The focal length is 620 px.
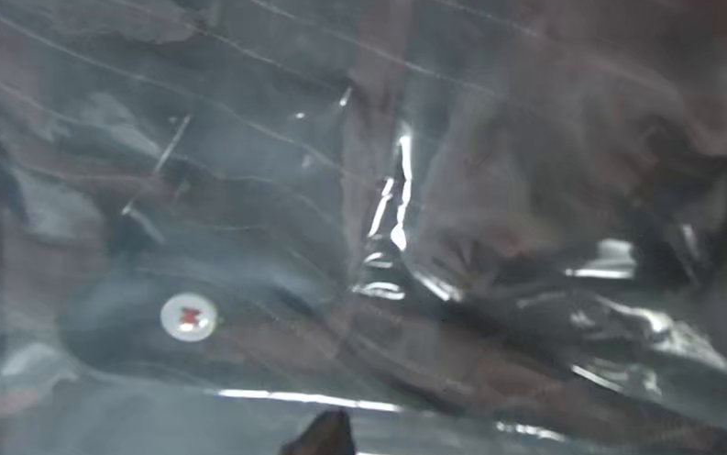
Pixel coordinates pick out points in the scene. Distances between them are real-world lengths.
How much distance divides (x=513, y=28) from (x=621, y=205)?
0.110 feet

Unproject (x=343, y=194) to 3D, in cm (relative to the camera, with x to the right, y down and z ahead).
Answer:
(-0.3, -0.6, 12.7)

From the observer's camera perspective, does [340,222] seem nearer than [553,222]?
No

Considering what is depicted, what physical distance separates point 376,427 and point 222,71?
0.076 m

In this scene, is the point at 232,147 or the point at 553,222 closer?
the point at 553,222

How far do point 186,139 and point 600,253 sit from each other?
8.5 cm

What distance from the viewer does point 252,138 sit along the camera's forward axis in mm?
131

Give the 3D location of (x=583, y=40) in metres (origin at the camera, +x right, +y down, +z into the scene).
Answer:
(0.034, -0.027, 0.091)

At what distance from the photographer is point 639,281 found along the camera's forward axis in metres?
0.101

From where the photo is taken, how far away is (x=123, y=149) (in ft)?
0.480

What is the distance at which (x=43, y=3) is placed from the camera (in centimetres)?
14.8

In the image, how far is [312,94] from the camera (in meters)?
0.121

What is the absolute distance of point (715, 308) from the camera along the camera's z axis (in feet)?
0.310

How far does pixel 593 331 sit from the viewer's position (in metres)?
0.109

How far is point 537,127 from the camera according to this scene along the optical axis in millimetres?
101

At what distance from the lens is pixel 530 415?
0.122m

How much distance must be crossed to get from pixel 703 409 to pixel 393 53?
0.257 feet

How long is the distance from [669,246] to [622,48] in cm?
3.3

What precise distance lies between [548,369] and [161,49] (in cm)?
9.6

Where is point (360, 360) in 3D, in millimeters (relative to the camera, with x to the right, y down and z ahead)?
(1, 25, 142)
